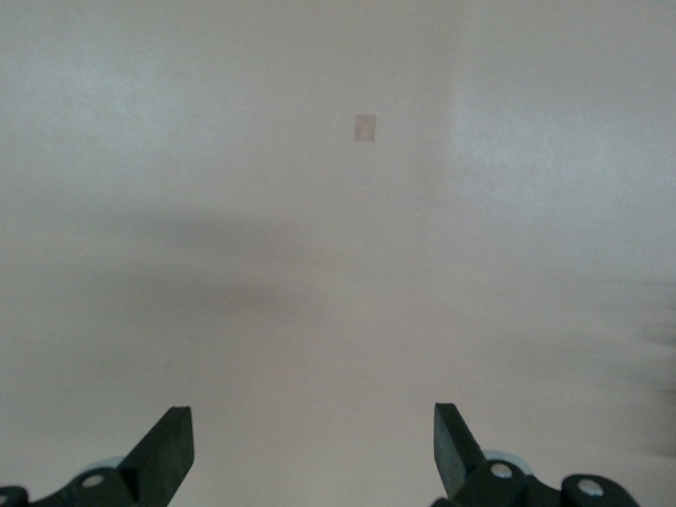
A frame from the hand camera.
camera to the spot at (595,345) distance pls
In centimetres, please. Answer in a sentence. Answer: Looking through the camera, the spot at (595,345) is about 50.9cm away.
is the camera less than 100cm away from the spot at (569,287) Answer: Yes
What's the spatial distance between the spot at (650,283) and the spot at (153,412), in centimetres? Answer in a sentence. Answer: The spot at (650,283) and the spot at (153,412) are 66.4cm apart.
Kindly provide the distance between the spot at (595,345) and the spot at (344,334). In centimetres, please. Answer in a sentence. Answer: A string stretched from the spot at (595,345) to the spot at (344,334) would measure 31.5cm.
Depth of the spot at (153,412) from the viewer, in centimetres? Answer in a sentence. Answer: The distance from the camera to the spot at (153,412) is 56.2cm.
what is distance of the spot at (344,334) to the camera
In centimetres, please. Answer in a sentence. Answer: The spot at (344,334) is at a depth of 52.7cm.
